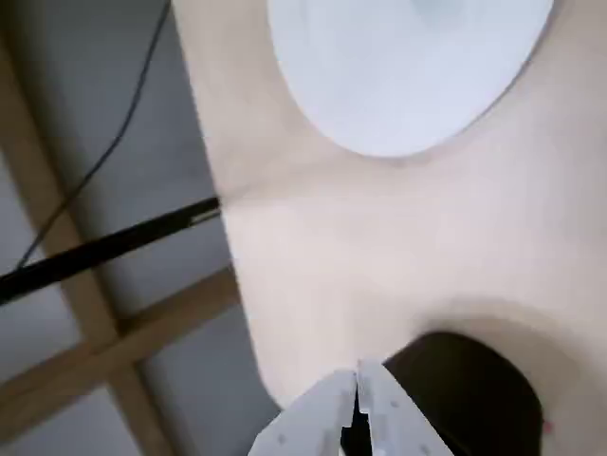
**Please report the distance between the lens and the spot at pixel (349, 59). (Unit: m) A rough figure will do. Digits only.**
0.21

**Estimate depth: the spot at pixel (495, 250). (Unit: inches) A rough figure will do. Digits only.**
8

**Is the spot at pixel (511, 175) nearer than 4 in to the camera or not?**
No

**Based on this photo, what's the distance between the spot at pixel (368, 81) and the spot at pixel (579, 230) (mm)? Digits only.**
143

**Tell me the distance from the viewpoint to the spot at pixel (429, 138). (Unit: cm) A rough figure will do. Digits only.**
19

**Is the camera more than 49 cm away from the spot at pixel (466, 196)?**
No

